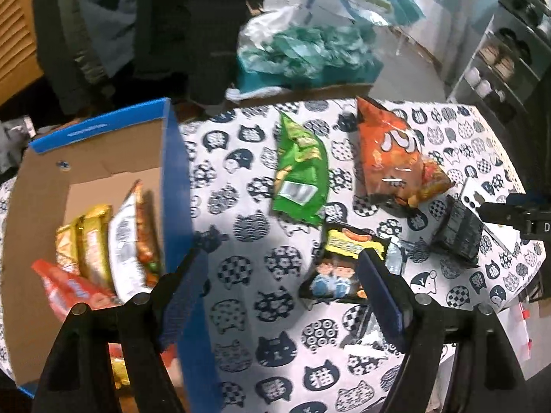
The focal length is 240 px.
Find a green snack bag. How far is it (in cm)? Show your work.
Pixel: (302, 166)
Edge pixels: (276, 168), (329, 173)
Apparent span = sqrt((329 - 276)^2 + (173 - 168)^2) = 53 px
True span ≈ 6.0 cm
Depth = focal length * true span / apparent span = 240 * 6.0 / 53 = 27.2 cm
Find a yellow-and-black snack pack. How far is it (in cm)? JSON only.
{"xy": [345, 263], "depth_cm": 22.0}
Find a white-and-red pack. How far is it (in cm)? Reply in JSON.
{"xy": [132, 243], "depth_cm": 18.9}
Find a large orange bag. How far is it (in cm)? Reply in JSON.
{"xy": [392, 154], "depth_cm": 27.3}
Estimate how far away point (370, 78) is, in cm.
52.4
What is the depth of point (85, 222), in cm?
22.6
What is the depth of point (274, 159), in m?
0.31
